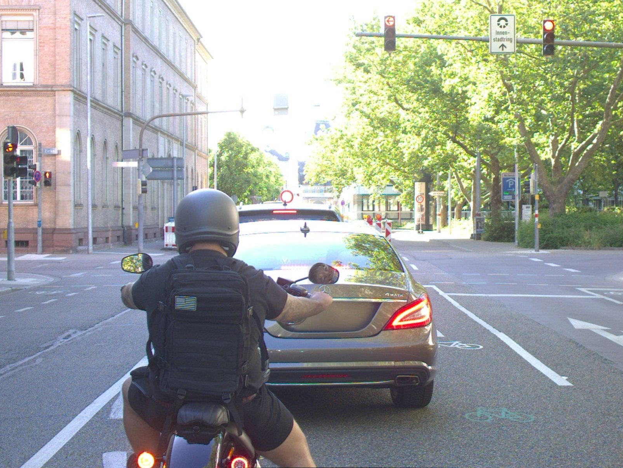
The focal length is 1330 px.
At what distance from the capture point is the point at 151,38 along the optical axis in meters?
64.5

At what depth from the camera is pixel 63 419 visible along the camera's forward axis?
10134 millimetres

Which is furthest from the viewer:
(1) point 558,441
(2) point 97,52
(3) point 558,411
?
(2) point 97,52

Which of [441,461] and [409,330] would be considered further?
[409,330]

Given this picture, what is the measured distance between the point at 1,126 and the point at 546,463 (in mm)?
42612

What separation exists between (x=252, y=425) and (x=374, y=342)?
164 inches

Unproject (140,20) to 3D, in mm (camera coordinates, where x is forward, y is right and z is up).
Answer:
(60718, -7766, 9645)

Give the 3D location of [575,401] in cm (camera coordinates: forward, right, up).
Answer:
(1080, 214, -135)

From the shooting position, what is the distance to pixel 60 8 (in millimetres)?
48420

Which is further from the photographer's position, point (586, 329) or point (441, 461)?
point (586, 329)

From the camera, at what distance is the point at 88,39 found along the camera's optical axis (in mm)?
50754

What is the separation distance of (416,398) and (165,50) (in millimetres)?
60851

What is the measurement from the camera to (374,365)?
356 inches

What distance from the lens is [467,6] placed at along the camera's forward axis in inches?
2073

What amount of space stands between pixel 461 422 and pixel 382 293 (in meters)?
1.22

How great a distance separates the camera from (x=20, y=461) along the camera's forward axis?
8.37 meters

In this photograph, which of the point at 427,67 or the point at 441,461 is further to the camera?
the point at 427,67

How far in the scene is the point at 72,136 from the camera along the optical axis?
48.4m

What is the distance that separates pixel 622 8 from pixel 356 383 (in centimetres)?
4525

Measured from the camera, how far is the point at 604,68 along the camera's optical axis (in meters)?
57.0

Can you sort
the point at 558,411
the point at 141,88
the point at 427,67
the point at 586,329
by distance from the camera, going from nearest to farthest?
the point at 558,411
the point at 586,329
the point at 141,88
the point at 427,67

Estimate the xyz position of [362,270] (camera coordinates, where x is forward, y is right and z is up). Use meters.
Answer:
(9.92, 0.38, -0.27)

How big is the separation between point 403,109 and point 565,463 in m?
69.8
